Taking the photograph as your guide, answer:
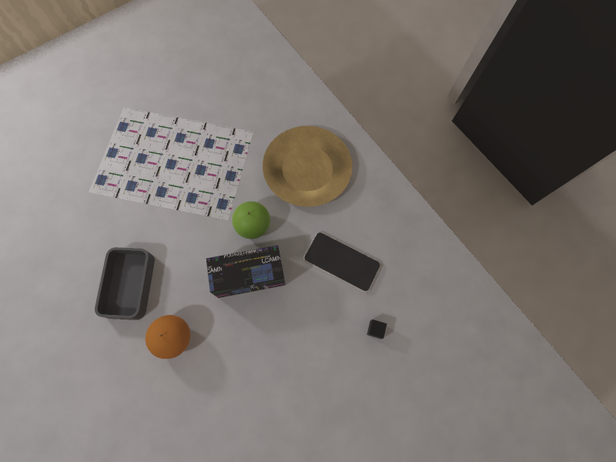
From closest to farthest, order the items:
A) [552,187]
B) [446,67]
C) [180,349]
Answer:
1. [180,349]
2. [552,187]
3. [446,67]

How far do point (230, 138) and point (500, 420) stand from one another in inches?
29.65

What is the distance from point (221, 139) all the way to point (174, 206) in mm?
178

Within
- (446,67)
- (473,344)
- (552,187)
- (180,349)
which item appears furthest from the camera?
(446,67)

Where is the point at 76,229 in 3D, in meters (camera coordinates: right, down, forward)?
(-0.462, -0.002, 0.785)

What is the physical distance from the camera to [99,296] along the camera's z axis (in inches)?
28.06

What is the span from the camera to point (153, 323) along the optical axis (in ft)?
2.21

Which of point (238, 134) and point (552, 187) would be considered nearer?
point (238, 134)

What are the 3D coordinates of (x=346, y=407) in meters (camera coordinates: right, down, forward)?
(0.068, 0.311, 0.693)

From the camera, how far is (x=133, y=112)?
2.858 feet

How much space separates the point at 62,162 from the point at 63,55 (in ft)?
0.92

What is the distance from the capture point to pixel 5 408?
684 millimetres

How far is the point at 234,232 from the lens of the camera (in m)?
0.79

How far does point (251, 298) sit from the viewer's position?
74.9cm

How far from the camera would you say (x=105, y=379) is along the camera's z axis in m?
0.70

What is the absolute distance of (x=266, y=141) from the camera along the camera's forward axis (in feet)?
2.80

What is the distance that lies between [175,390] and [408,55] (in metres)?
1.76

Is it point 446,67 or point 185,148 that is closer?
point 185,148

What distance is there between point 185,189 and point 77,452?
50.4 centimetres

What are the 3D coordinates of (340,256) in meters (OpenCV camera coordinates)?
(0.064, 0.050, 0.768)

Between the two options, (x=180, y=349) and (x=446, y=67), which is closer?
(x=180, y=349)

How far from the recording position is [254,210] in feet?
2.41

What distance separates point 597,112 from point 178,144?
1.20m
